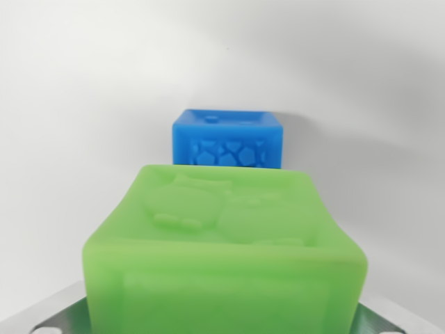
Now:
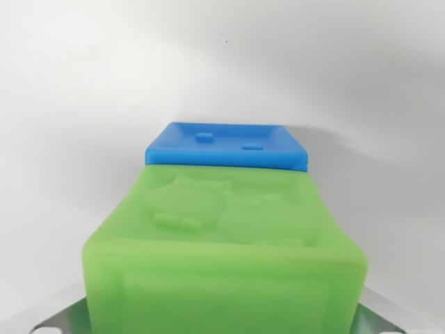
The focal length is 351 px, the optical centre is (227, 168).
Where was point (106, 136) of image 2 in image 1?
[136, 120]
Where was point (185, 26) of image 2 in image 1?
[198, 38]
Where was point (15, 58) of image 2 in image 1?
[70, 60]
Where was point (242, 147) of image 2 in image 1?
[238, 124]
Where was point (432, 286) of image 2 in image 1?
[386, 238]
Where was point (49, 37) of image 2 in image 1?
[97, 45]
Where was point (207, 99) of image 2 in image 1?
[213, 92]
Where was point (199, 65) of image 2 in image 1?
[208, 66]
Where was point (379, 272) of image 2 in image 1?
[345, 226]
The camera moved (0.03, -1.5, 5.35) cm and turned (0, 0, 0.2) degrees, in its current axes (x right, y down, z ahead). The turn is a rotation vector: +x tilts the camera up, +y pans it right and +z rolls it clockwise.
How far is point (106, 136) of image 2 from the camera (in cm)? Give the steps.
In image 1: (136, 120)
Lens distortion: small
With the camera's turn undone = (136, 120) rotated by (0, 0, -0.2) degrees = (136, 120)
Parallax in x = 136 − 106 = 30 px
Pixels from centre = 136 − 227 = -91 px
Depth = (focal length × move right − pixels from centre × move ahead) ÷ parallax = (351 × 0.03 − (-91) × 5.35) ÷ 30 = (10.53 − (-486.85)) ÷ 30 = 497.38 ÷ 30 = 16.6 cm
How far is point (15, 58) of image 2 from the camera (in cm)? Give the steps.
In image 1: (70, 60)
Lens distortion: small
With the camera's turn undone = (70, 60) rotated by (0, 0, -0.2) degrees = (70, 61)
Parallax in x = 70 − 15 = 55 px
Pixels from centre = 70 − 227 = -157 px
Depth = (focal length × move right − pixels from centre × move ahead) ÷ parallax = (351 × 0.03 − (-157) × 5.35) ÷ 55 = (10.53 − (-839.95)) ÷ 55 = 850.48 ÷ 55 = 15.5 cm
